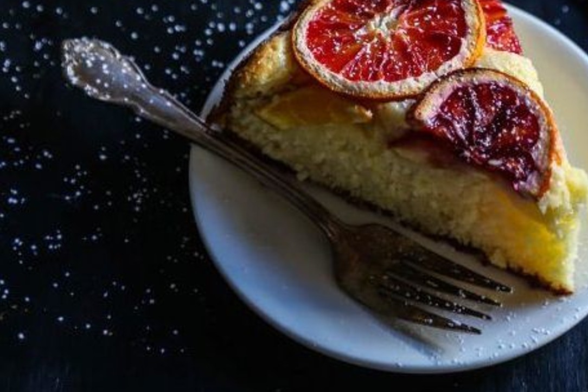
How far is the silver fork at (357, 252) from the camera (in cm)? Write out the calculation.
Opposite edges: (61, 63), (488, 320)
Actual size ≈ 17.6 cm
Size in pixels = √((488 - 61)² + (320 - 63)²) = 498 px
Focal length ≈ 1450 px
Distance from the camera = focal length × actual size / size in pixels = 1450 × 17.6 / 498 = 51.2 cm
